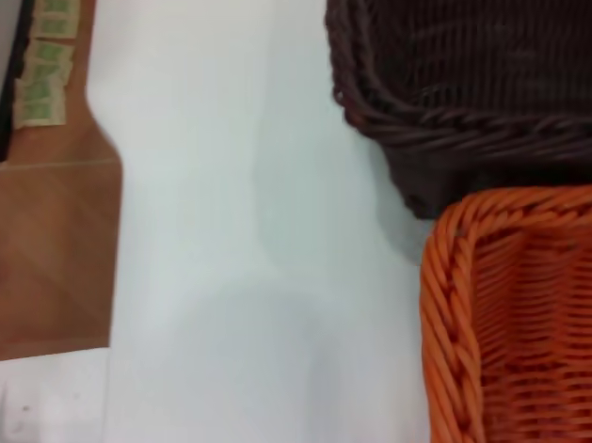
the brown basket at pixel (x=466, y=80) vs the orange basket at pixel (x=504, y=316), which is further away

The brown basket

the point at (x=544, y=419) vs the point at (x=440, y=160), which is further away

The point at (x=544, y=419)

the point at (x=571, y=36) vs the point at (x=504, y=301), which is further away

The point at (x=571, y=36)

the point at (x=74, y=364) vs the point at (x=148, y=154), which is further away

The point at (x=148, y=154)

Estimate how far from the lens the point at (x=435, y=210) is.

271 mm

